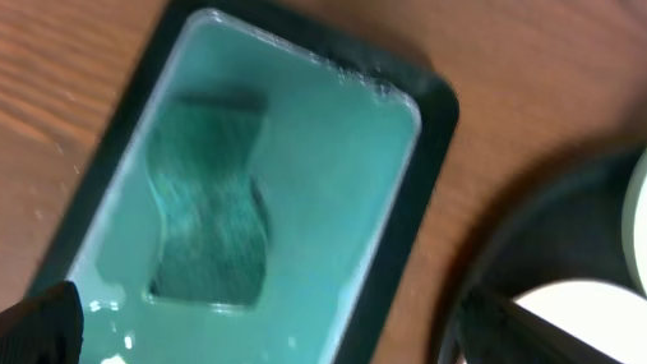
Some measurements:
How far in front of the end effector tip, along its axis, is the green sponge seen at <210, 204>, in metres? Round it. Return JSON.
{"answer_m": 0.15}
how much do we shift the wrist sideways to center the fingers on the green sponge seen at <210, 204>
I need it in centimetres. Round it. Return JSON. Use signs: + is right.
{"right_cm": -4}
